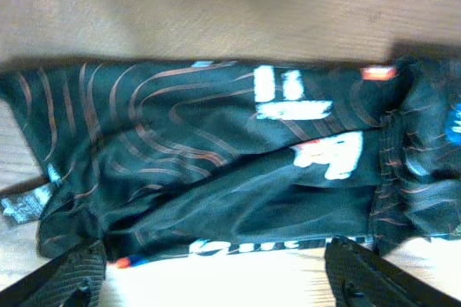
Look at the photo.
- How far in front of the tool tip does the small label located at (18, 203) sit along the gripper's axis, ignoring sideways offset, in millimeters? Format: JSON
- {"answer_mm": 99}
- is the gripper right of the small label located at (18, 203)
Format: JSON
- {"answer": true}
